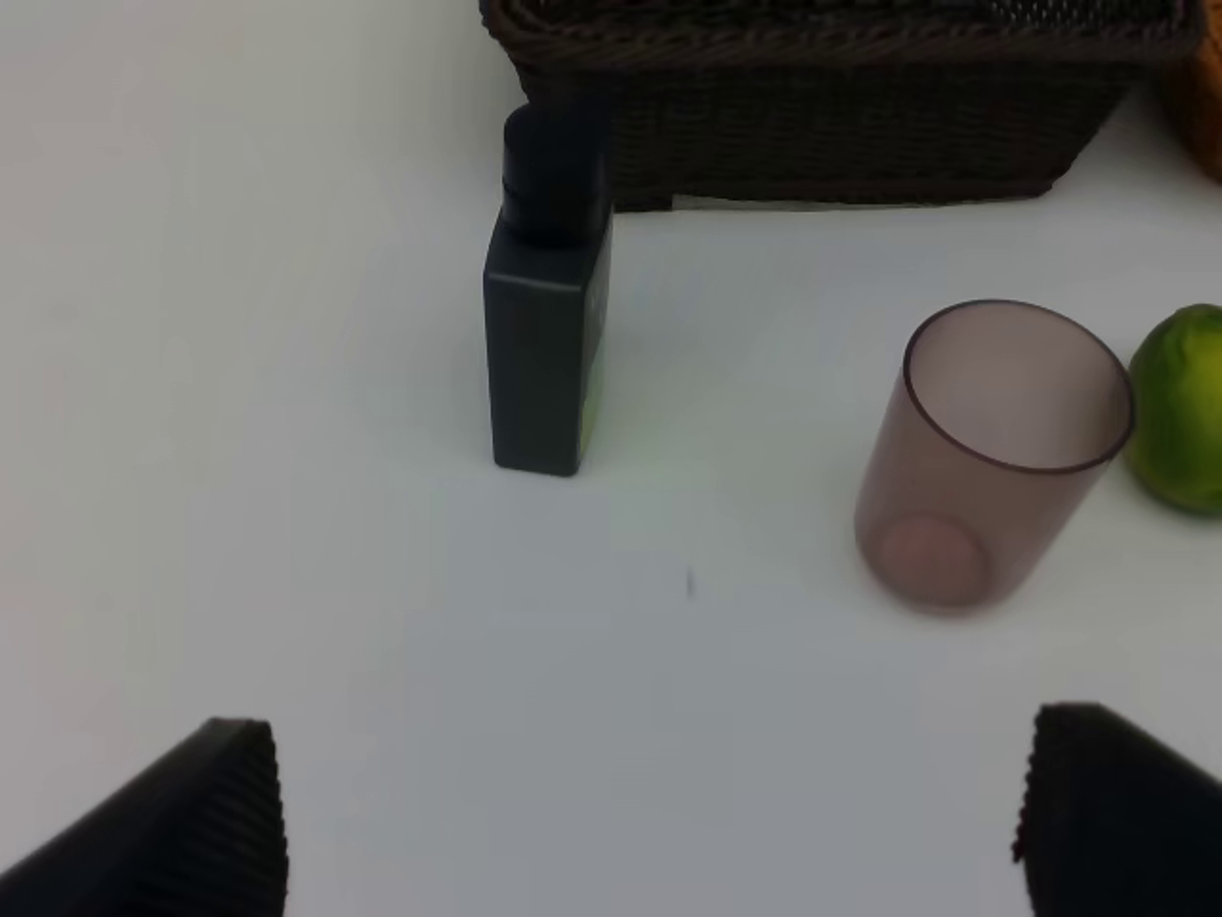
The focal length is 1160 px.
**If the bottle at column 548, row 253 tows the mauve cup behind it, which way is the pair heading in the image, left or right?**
left

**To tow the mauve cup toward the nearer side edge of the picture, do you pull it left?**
no

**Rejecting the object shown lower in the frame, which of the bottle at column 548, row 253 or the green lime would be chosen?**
the bottle

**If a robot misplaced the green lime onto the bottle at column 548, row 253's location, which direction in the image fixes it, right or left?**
right

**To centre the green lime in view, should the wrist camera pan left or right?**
right

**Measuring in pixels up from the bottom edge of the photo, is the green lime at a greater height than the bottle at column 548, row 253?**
no

